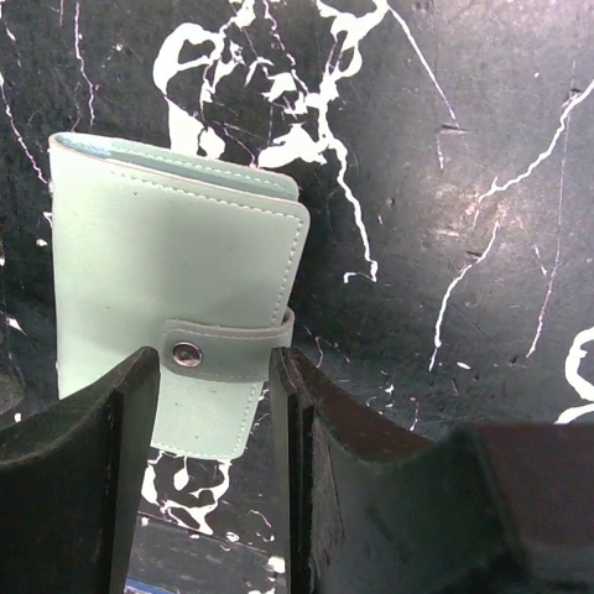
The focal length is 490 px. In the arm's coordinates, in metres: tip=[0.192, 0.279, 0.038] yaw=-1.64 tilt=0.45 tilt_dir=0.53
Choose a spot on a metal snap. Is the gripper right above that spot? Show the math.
Metal snap: at (187, 355)
Going straight down, the gripper lands at: (214, 353)
Error right in the picture ≈ -0.009 m
Error up in the picture ≈ -0.002 m
Picture right, in the arm's axes = (cos(yaw), sin(yaw)) = (cos(-1.64), sin(-1.64)) = (-0.069, -0.998)
Picture up, in the arm's axes = (-sin(yaw), cos(yaw)) = (0.998, -0.069)
Move = error right × picture right + error up × picture up = -0.009 × (-0.069, -0.998) + (-0.002) × (0.998, -0.069) = (-0.001, 0.009) m
New position = tip + move = (0.192, 0.279) + (-0.001, 0.009) = (0.191, 0.288) m
Length of the move = √((-0.001)² + 0.009²) = 0.009 m
Lined up (within 0.02 m)? 0.009 < 0.02, so yes
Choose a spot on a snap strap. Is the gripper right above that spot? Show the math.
Snap strap: at (218, 353)
Going straight down, the gripper lands at: (214, 353)
Error right in the picture ≈ 0.001 m
Error up in the picture ≈ -0.001 m
Picture right, in the arm's axes = (cos(yaw), sin(yaw)) = (cos(-1.64), sin(-1.64)) = (-0.069, -0.998)
Picture up, in the arm's axes = (-sin(yaw), cos(yaw)) = (0.998, -0.069)
Move = error right × picture right + error up × picture up = 0.001 × (-0.069, -0.998) + (-0.001) × (0.998, -0.069) = (-0.001, -0.001) m
New position = tip + move = (0.192, 0.279) + (-0.001, -0.001) = (0.191, 0.278) m
Length of the move = √((-0.001)² + (-0.001)²) = 0.001 m
Lined up (within 0.02 m)? 0.001 < 0.02, so yes
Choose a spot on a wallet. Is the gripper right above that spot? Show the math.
Wallet: at (177, 248)
Going straight down, the gripper lands at: (214, 353)
Error right in the picture ≈ -0.011 m
Error up in the picture ≈ 0.032 m
Picture right, in the arm's axes = (cos(yaw), sin(yaw)) = (cos(-1.64), sin(-1.64)) = (-0.069, -0.998)
Picture up, in the arm's axes = (-sin(yaw), cos(yaw)) = (0.998, -0.069)
Move = error right × picture right + error up × picture up = -0.011 × (-0.069, -0.998) + 0.032 × (0.998, -0.069) = (0.033, 0.009) m
New position = tip + move = (0.192, 0.279) + (0.033, 0.009) = (0.225, 0.288) m
Length of the move = √(0.033² + 0.009²) = 0.034 m
Lined up (within 0.02 m)? 0.034 ≥ 0.02, so no
